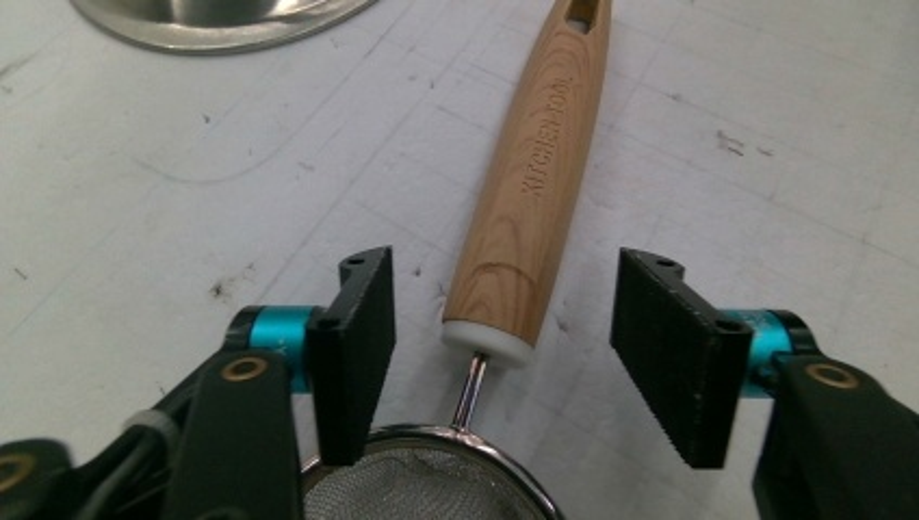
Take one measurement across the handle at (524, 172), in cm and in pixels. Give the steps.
Physical size ≈ 2.2 cm
Edges: (493, 163), (578, 189)
Size in pixels = sqrt((578 - 493)^2 + (189 - 163)^2) = 89 px
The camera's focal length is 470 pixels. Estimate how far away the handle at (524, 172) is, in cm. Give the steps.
Depth = focal length * physical size / size in pixels = 470 * 2.2 / 89 = 11.6 cm
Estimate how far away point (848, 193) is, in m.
0.127
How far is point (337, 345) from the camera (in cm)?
6.7
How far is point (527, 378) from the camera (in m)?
0.112
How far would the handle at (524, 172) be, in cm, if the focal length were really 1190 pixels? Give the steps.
Depth = focal length * physical size / size in pixels = 1190 * 2.2 / 89 = 29.4 cm
